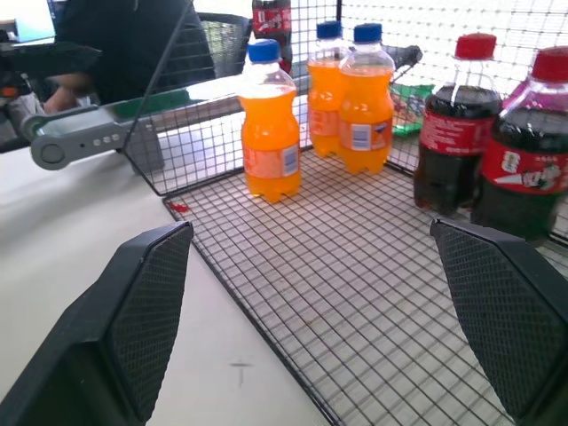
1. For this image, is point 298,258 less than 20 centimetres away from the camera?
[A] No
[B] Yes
A
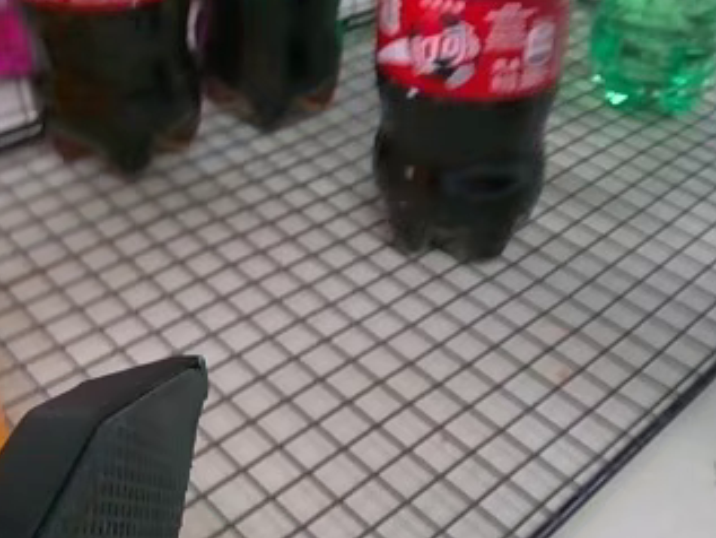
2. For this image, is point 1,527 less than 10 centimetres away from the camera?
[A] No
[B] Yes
B
